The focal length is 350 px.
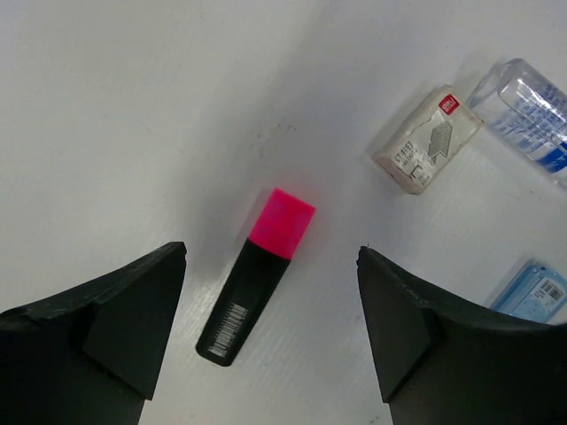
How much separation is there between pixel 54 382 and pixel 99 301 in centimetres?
2.1

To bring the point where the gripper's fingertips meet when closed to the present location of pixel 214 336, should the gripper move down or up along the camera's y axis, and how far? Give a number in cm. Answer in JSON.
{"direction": "down", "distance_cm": 5.0}

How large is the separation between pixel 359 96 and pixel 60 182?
0.177 m

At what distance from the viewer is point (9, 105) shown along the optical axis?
19.3 centimetres

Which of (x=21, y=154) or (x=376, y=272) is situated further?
(x=21, y=154)

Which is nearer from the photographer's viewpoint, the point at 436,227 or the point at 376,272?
the point at 376,272

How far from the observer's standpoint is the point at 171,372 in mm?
207

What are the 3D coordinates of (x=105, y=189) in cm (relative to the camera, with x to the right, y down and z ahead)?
(-10.1, -1.5, 19.7)

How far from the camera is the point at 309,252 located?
202 millimetres

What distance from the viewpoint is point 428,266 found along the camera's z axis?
0.204m

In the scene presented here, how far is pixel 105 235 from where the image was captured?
199 mm

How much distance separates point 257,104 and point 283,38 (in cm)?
3.9

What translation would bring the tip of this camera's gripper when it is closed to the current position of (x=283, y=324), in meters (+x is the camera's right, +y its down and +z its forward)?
(0.006, 0.048, 0.056)

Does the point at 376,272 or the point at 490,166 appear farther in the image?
the point at 490,166

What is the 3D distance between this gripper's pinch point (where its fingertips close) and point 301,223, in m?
0.043

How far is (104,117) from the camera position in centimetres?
19.4

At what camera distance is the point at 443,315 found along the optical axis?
74mm

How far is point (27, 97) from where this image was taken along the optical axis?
0.192 meters

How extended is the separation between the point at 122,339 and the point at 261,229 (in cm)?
10.2

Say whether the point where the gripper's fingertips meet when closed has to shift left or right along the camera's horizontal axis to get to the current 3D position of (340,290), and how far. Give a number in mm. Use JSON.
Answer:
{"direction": "right", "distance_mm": 40}

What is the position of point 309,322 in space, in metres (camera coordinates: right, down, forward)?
(0.015, 0.063, 0.206)

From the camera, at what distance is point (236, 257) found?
0.662 feet

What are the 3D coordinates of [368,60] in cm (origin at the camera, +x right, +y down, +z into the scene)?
(4.8, -8.7, 19.4)

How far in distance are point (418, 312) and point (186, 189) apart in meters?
0.151

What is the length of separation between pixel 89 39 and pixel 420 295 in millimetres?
211
